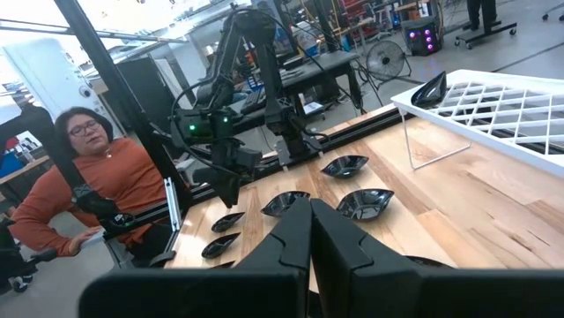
<question>Hey, can you tell me if the glossy black angular mini plate at (363,204) is narrower than 6 centimetres? Write 1 for yes and 0 for no.</question>
<answer>0</answer>
<question>compared to the rounder dark plate at (278,204), is the white lattice rack at (500,109) farther from or closer to the camera?</question>
<answer>Closer.</answer>
<question>camera-relative depth of the white lattice rack at (500,109) versus the pointed black plate at (224,223): farther or closer?</question>
<answer>Closer.</answer>
<question>If the white lattice rack at (500,109) were picked up and set down at the glossy black angular mini plate at (363,204), which way would it have moved across the image: left or right?</question>
<answer>Left.</answer>
<question>If the robot picked up the glossy black angular mini plate at (363,204), which horizontal direction would it need to carry it to reach the rounder dark plate at (278,204)?</question>
<answer>Left.</answer>
<question>Vertically in the frame, which direction is the white lattice rack at (500,109) from the glossy black angular mini plate at (363,204): down or up?</question>
<answer>Up.</answer>
<question>Does the white lattice rack at (500,109) need to move down or up in the image so that it reaches the rounder dark plate at (278,204)?</question>
<answer>Down.</answer>
